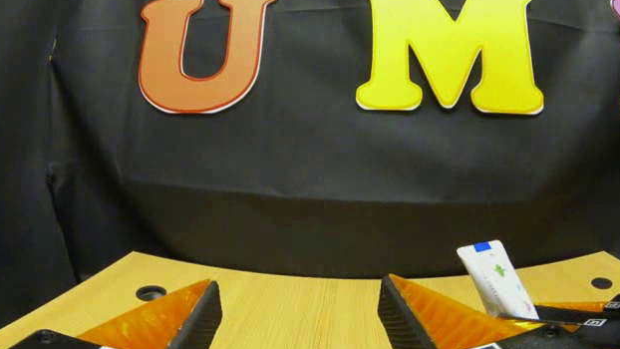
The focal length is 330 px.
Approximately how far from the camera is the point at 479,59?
0.444 metres

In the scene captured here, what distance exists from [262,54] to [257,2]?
0.115 meters

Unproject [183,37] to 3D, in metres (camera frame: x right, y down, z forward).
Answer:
(-0.226, -0.274, 0.488)

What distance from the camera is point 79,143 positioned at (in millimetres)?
511

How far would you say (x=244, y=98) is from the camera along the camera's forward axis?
49.1 centimetres

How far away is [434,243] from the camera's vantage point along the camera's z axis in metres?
0.492

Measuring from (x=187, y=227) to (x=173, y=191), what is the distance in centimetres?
7.6

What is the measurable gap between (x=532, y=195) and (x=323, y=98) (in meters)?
0.410

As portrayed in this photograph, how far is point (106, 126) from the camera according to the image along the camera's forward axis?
0.505 m

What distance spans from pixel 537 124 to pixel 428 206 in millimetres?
258

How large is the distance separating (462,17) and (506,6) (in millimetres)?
104

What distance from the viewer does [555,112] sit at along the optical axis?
43.2 cm

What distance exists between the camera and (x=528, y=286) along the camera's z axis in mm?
416

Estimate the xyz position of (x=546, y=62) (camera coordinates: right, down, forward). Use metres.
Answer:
(0.425, -0.216, 0.419)

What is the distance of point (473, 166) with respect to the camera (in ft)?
1.525

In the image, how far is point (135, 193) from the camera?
1.720 ft

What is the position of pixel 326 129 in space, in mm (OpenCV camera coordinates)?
(26, -79, 487)

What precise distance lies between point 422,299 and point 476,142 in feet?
1.393
